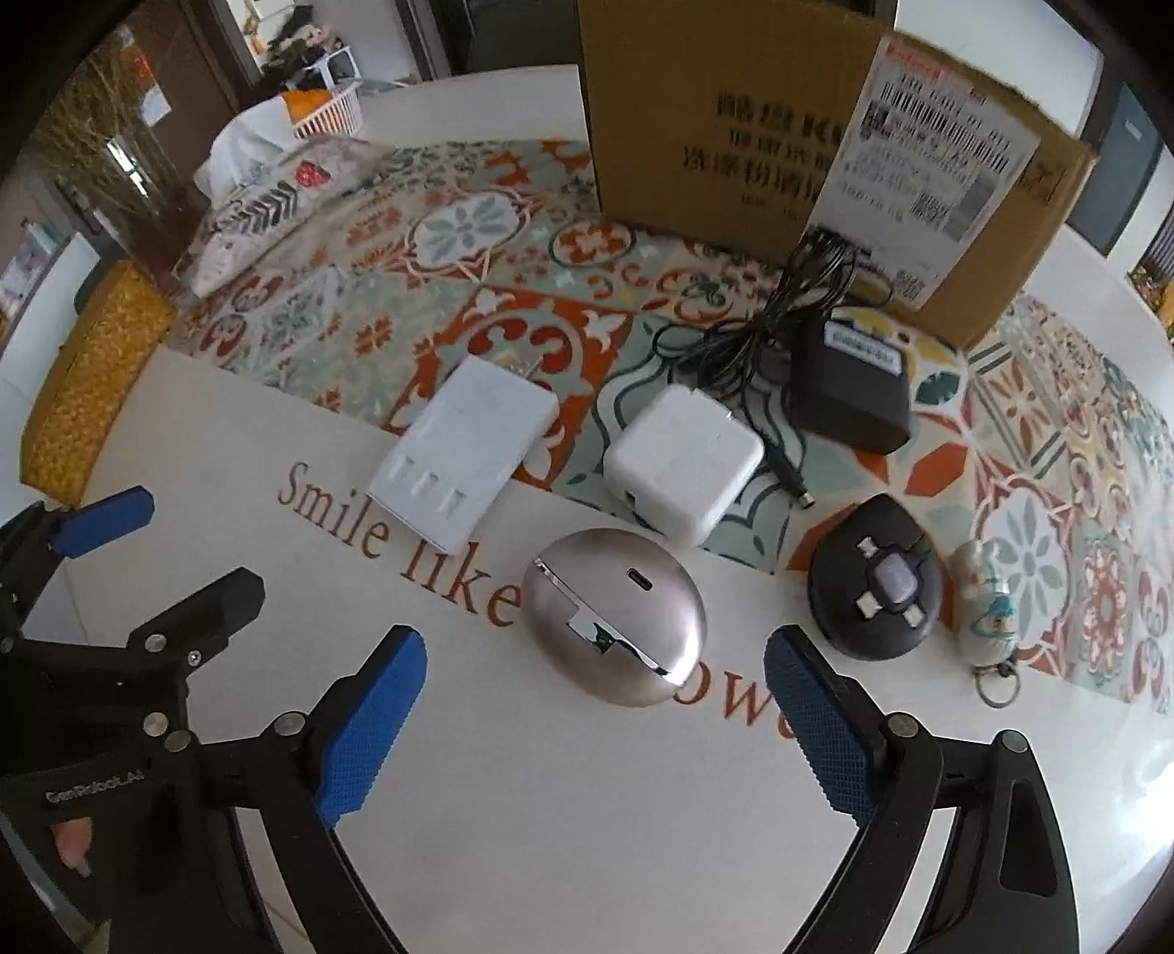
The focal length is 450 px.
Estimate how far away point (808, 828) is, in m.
0.123
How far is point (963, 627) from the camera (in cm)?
13.1
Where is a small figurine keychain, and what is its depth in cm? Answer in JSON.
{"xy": [976, 574], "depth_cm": 13.0}
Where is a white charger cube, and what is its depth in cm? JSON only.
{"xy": [682, 461], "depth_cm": 14.7}
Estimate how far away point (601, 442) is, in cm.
18.4
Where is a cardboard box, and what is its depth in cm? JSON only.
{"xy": [703, 140], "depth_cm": 15.7}
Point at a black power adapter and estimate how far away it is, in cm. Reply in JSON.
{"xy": [850, 379], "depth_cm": 15.0}
